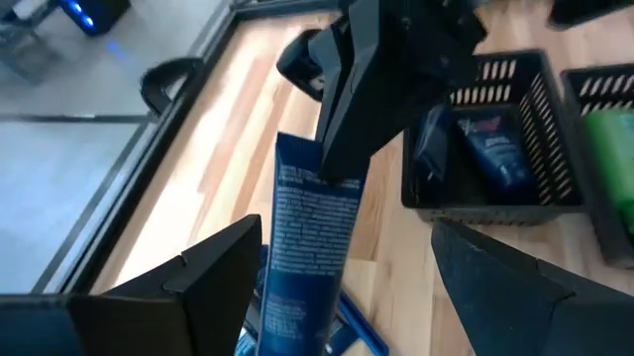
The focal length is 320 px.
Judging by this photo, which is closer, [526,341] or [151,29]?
[526,341]

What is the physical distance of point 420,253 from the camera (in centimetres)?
25.5

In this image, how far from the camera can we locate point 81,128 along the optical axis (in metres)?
2.162

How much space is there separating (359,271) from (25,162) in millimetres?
2698

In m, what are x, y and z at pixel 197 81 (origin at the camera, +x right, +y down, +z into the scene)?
(-0.171, -0.140, 0.452)

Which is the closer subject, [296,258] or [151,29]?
[296,258]

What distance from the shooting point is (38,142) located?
219.7 cm

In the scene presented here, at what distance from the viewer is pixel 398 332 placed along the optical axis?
228 mm

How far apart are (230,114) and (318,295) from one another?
33.4 cm

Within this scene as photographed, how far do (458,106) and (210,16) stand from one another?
280.8 centimetres

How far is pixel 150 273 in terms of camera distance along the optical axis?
2.66 inches

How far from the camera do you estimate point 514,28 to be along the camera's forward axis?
14.37 inches

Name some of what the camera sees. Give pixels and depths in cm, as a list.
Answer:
- blue tube (307, 237): 12.8 cm

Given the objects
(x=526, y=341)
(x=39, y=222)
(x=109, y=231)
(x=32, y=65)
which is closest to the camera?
(x=526, y=341)

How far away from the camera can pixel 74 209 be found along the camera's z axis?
1.709 meters

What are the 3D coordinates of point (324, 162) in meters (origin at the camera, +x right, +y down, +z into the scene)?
(0.002, -0.007, 0.133)

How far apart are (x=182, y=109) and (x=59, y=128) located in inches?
96.60

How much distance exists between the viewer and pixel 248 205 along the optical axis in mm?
326
